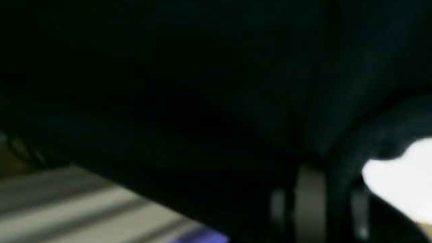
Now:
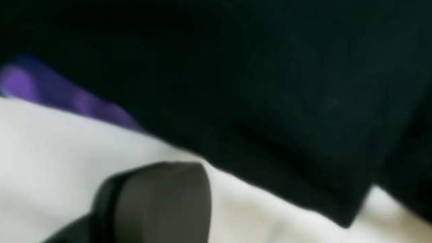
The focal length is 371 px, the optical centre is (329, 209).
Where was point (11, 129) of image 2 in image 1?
out of view
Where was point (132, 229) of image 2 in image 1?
moved
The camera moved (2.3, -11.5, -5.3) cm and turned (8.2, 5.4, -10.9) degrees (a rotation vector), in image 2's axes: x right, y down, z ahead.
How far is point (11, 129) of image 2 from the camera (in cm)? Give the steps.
Same point in image 1: out of view, so can't triangulate
Estimated depth ≈ 20.0 cm
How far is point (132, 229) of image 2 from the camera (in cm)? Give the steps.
Same point in image 1: it moved, so can't triangulate
Estimated depth ≈ 7.3 cm
